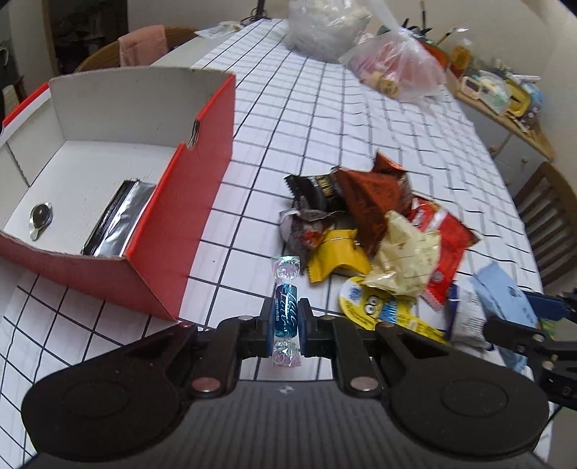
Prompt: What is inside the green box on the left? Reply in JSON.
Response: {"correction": "The box on the left is red outside and white inside, not green.", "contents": ["a dark and silver packet", "a small round silver and dark object"]}

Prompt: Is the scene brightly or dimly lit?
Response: Brightly lit

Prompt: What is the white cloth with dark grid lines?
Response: It is a checked tablecloth covering the table.

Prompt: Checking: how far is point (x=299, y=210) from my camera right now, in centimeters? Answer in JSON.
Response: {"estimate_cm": 21.8}

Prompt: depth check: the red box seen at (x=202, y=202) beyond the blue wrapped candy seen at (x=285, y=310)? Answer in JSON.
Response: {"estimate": true}

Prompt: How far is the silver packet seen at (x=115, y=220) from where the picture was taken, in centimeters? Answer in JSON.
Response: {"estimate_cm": 20.7}

